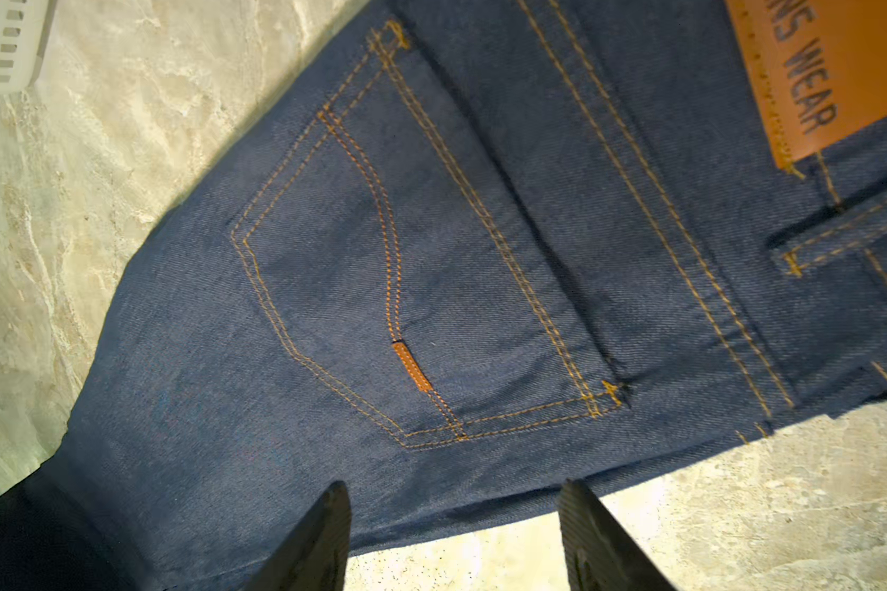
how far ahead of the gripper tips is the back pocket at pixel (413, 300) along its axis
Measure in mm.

92 mm.

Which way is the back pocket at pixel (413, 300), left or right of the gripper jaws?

Left.

